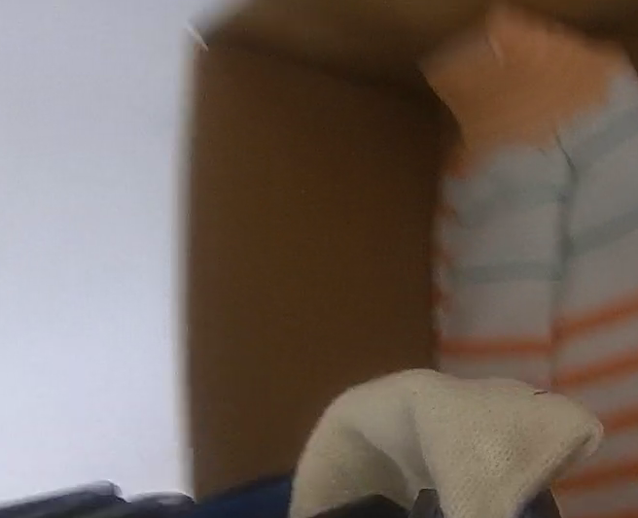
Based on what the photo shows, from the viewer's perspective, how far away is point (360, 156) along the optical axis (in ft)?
0.88

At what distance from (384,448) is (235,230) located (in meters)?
0.12

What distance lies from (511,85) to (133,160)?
1.576ft

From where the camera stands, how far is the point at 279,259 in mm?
247

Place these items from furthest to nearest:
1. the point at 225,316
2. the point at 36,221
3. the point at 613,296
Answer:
the point at 36,221 → the point at 225,316 → the point at 613,296

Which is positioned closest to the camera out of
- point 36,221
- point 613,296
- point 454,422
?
point 454,422

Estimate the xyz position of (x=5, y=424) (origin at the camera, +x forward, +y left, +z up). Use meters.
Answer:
(0.568, 0.272, -0.129)

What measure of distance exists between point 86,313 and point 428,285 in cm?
41.5

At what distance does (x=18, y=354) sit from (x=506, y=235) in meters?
0.47

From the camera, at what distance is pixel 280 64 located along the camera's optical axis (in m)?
0.25

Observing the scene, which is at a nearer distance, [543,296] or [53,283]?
[543,296]

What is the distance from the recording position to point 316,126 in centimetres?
25.9

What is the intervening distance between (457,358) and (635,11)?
0.443 ft

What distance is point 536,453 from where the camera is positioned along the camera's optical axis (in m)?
0.12

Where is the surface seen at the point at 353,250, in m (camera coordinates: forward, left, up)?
(0.263, -0.012, 0.003)

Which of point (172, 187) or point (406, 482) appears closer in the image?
point (406, 482)

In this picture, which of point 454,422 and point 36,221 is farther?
point 36,221

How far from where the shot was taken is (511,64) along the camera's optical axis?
0.712 ft

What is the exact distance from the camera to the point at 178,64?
0.67 metres

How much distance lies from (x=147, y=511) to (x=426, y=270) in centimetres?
14.4

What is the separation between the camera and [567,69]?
208 mm

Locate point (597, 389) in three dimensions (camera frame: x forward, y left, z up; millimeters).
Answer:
(196, -79, -37)

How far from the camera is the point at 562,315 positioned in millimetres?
215
